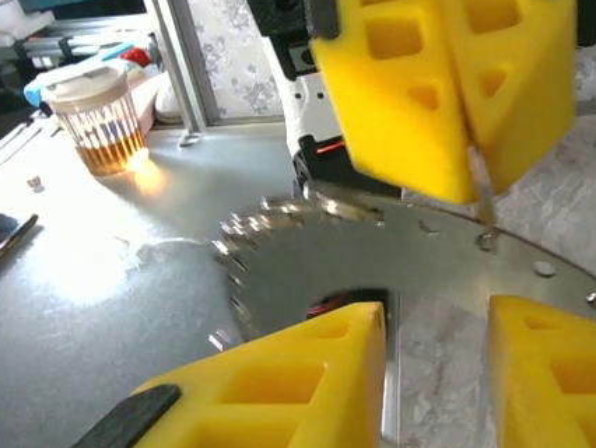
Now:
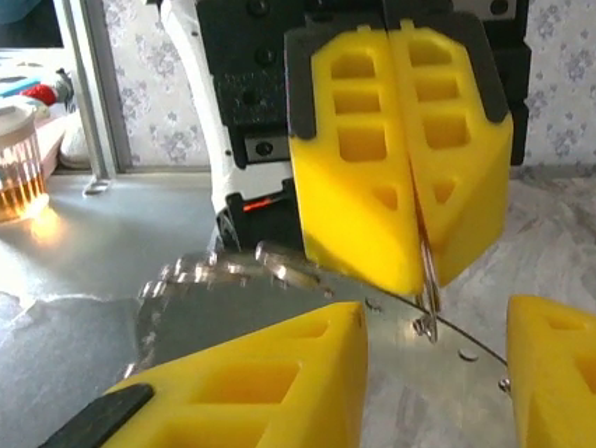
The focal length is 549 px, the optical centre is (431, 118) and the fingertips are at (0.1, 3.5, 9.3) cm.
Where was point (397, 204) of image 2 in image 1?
[438, 103]
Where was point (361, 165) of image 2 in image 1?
[394, 62]
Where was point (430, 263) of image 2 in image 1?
[481, 168]
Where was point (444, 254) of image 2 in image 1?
[497, 156]
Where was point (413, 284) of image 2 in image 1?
[464, 194]
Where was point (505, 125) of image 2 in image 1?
out of view
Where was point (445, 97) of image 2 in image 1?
out of view
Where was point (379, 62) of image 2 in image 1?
out of view
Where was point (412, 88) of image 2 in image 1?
out of view
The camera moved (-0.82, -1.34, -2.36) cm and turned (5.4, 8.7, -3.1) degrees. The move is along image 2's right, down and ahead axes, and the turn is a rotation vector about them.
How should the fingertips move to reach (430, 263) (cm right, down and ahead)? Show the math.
In image 1: (481, 168)
Lens distortion: small
With the camera's turn undone = (481, 168) rotated by (-5.4, -8.7, 3.1) degrees = (393, 221)
Parallax in y = 221 − 263 = -42 px
Pixels from centre = 221 − 118 = 103 px
Depth = (focal length × move down − pixels from centre × move ahead) / parallax = (549 × (-1.34) − 103 × (-2.36)) / (-42) = (-735.66 − (-243.08)) / (-42) = -492.58 / (-42) = 11.7 cm
Right of the camera = (x − centre x) × depth / focal length = (430 − 431) × 11.7 / 549 = 0.0 cm
Down from the camera = (y − centre y) × depth / focal length = (263 − 118) × 11.7 / 549 = 3.1 cm
Offset = (right, down, depth) − fingertips = (0.0, 3.1, 11.7) − (0.1, 3.5, 9.3) = (-0.1, -0.4, 2.4) cm
Is that point where the fingertips would close? no
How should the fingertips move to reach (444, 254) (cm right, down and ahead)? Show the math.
In image 1: (497, 156)
Lens distortion: small
With the camera's turn undone = (497, 156) rotated by (-5.4, -8.7, 3.1) degrees = (410, 209)
Parallax in y = 209 − 254 = -45 px
Pixels from centre = 209 − 118 = 91 px
Depth = (focal length × move down − pixels from centre × move ahead) / parallax = (549 × (-1.34) − 91 × (-2.36)) / (-45) = (-735.66 − (-214.76)) / (-45) = -520.9 / (-45) = 11.6 cm
Right of the camera = (x − centre x) × depth / focal length = (444 − 431) × 11.6 / 549 = 0.3 cm
Down from the camera = (y − centre y) × depth / focal length = (254 − 118) × 11.6 / 549 = 2.9 cm
Offset = (right, down, depth) − fingertips = (0.3, 2.9, 11.6) − (0.1, 3.5, 9.3) = (0.2, -0.6, 2.3) cm
Is that point where the fingertips would close? no
